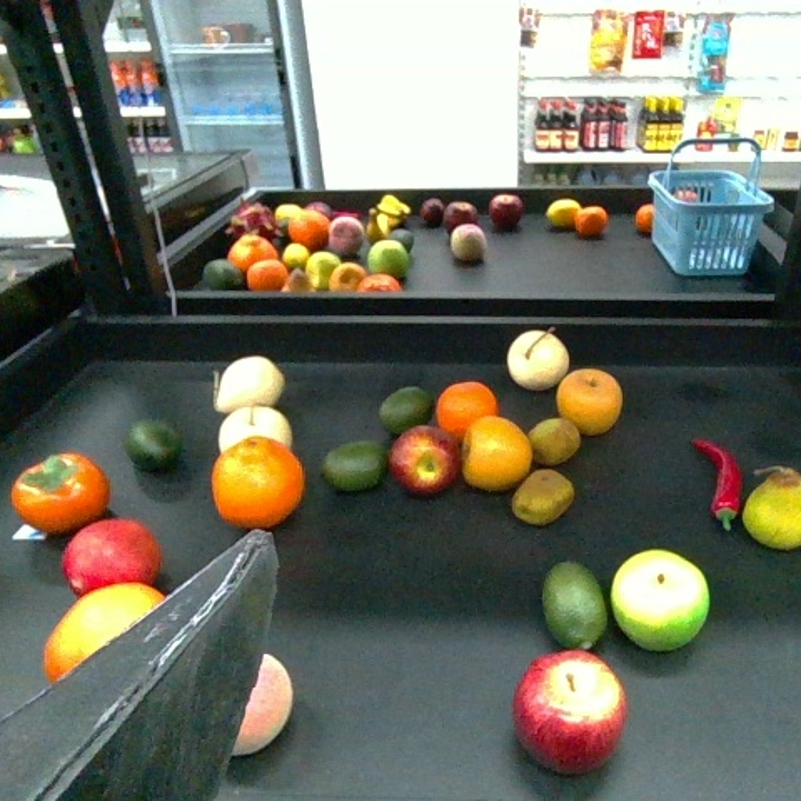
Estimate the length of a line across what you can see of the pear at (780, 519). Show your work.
True size ≈ 8.5 cm
Endpoints: (772, 549), (795, 471)
Size in the image = √((795 − 772)² + (549 − 471)²) = 81 px
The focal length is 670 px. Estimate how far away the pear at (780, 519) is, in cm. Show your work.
Depth = focal length × true size ÷ size in the image = 670 × 8.5 ÷ 81 = 70.3 cm
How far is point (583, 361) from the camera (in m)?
1.060
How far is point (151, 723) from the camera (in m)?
0.069
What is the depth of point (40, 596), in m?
0.646
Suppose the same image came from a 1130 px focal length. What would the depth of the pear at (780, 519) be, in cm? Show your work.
Depth = focal length × true size ÷ size in the image = 1130 × 8.5 ÷ 81 = 118.6 cm
